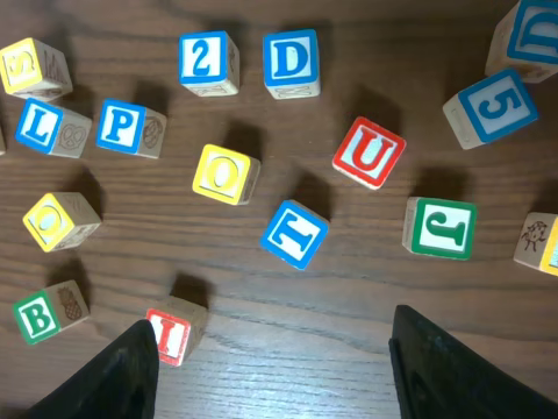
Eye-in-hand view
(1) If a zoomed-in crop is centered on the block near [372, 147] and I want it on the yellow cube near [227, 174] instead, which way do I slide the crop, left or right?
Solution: Left.
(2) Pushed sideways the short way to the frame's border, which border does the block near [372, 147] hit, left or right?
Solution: Right.
